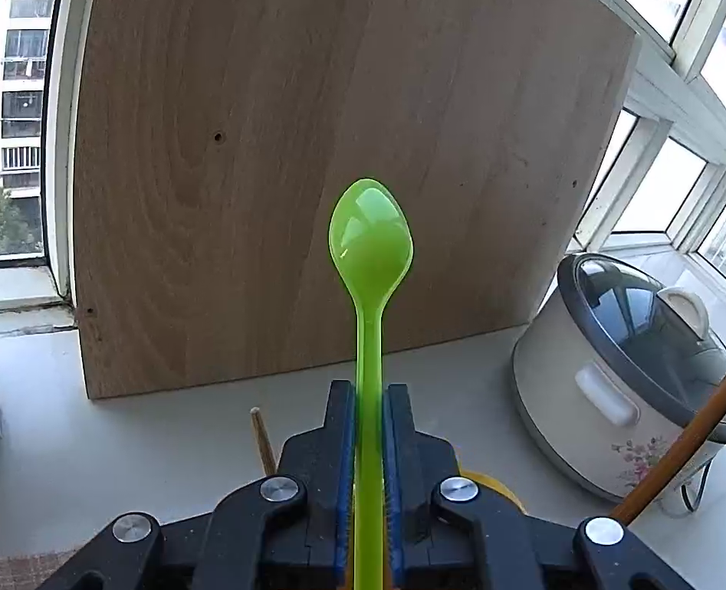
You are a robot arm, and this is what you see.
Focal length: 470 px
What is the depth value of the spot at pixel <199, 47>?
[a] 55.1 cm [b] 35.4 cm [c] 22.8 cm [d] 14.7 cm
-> c
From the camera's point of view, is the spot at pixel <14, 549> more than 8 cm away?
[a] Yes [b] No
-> a
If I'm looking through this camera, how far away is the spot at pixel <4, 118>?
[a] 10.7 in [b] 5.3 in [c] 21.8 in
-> a
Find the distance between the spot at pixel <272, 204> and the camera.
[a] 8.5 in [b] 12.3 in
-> b
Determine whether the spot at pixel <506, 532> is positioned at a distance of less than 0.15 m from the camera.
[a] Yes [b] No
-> a
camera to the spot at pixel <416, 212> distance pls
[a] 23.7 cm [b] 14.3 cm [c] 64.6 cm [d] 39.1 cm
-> d
